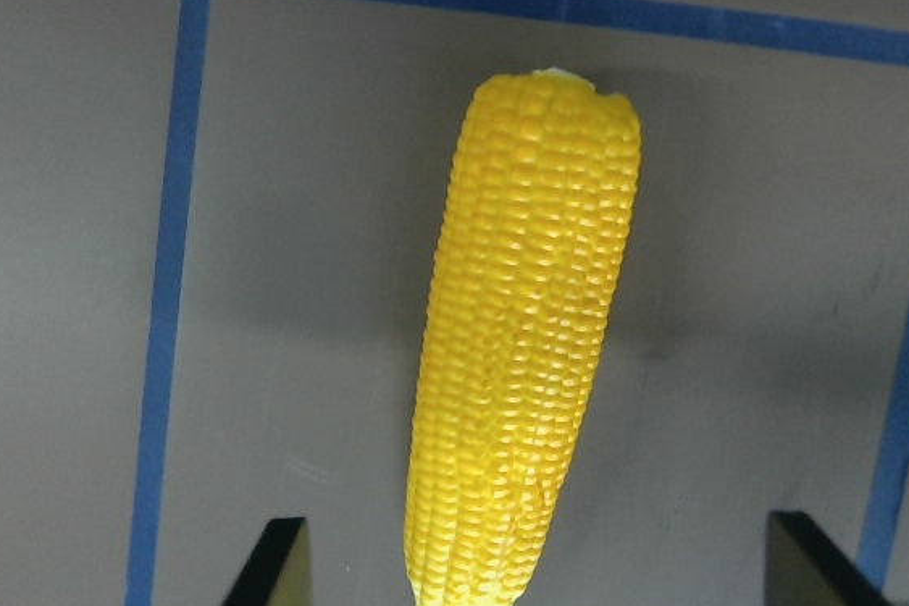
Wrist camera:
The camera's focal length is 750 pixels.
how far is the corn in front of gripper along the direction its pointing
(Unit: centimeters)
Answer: Approx. 4 centimetres
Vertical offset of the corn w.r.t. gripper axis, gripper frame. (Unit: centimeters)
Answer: 2 centimetres up
